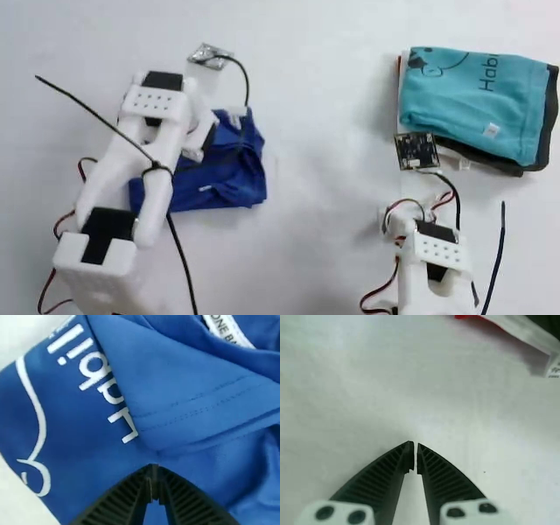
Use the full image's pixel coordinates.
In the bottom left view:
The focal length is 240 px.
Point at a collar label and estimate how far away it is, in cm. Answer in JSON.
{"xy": [226, 329], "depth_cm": 11.2}
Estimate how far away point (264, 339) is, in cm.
11.2
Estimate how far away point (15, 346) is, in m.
0.130
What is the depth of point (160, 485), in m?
0.113
